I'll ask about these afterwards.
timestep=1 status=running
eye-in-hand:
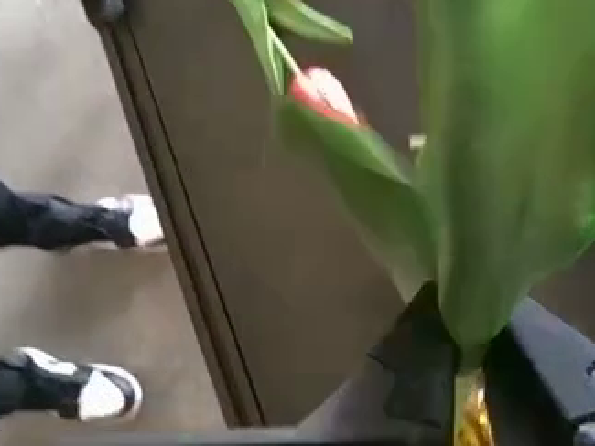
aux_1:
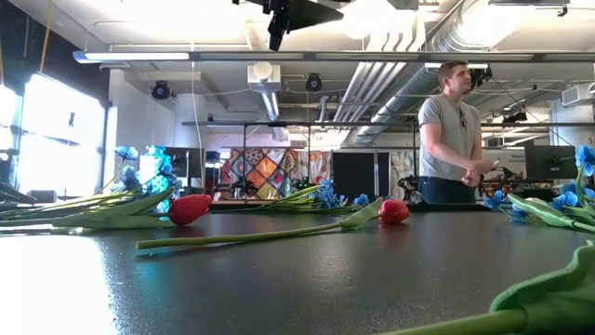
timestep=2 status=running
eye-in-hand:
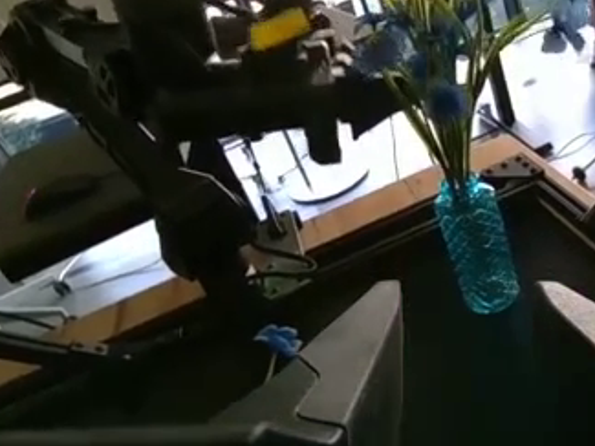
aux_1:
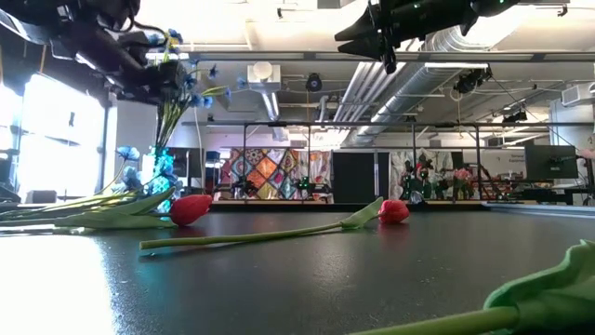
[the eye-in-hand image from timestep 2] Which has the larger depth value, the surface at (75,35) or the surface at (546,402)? surface at (75,35)
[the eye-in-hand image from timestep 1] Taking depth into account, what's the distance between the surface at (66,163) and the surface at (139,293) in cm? 32.2
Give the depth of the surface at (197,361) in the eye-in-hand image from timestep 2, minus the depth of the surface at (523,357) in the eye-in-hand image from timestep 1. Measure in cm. 59.5
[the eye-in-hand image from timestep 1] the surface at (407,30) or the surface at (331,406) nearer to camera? surface at (331,406)
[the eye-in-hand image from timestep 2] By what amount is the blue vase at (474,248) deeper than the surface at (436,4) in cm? 11.2
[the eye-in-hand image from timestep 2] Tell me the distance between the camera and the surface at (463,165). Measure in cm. 47.3
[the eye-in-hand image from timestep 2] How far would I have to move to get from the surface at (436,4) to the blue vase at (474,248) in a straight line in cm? 21.5
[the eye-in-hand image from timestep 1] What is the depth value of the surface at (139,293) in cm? 130.5
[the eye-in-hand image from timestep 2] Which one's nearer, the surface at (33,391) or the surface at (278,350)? surface at (278,350)
